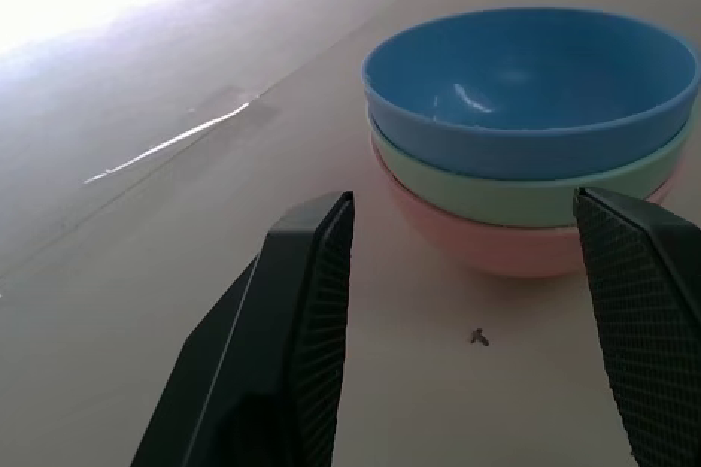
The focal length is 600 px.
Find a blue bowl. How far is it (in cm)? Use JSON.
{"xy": [512, 94], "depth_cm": 28.6}
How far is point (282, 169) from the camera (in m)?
0.315
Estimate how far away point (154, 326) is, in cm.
24.1
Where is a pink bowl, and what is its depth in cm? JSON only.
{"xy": [489, 248], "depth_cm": 21.1}
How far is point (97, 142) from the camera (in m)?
0.353
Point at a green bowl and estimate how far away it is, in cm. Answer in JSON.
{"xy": [516, 203], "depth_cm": 19.7}
